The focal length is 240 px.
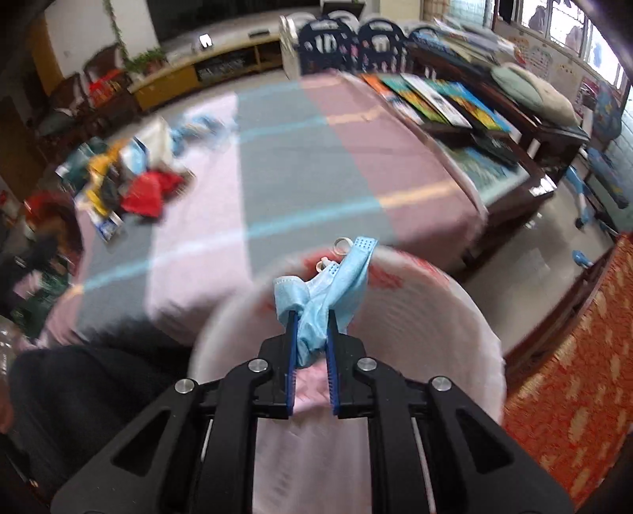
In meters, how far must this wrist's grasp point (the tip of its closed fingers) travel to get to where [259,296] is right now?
0.097

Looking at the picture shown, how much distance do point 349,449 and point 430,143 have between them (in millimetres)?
428

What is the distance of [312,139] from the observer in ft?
1.122

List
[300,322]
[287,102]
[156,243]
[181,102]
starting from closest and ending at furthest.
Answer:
[300,322]
[156,243]
[287,102]
[181,102]

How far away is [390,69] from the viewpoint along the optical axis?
1263 mm

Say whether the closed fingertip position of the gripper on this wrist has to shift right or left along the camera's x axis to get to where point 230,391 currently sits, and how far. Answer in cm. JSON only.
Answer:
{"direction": "left", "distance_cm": 2.6}

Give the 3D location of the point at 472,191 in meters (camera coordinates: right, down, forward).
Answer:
(0.207, -0.085, 0.260)

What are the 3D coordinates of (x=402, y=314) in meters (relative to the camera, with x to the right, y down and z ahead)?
(0.104, 0.067, 0.266)

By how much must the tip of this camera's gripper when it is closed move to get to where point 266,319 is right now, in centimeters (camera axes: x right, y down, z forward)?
(-4.8, 2.6, 10.4)

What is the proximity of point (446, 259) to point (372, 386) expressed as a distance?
0.897ft

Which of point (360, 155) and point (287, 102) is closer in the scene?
point (360, 155)

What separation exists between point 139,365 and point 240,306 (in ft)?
0.579

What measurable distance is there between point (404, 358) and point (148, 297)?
337 mm

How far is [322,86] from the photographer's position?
461mm

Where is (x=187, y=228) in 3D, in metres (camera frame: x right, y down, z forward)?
(-0.157, -0.035, 0.273)

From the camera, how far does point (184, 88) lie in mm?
1591

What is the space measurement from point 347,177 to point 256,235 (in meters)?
0.135

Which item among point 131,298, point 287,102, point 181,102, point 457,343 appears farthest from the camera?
point 181,102

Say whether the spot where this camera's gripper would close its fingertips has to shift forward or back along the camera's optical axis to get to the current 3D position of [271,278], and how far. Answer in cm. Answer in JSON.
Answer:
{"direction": "forward", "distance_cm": 8.9}

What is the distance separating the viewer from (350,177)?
0.966ft

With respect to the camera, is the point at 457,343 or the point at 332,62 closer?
the point at 457,343

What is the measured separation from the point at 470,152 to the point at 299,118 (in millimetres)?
308

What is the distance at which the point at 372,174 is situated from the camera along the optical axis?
0.294m

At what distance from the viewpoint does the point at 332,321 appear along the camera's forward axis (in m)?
0.096

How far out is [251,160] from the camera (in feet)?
1.075

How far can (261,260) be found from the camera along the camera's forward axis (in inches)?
9.56

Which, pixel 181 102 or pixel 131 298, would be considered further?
pixel 181 102
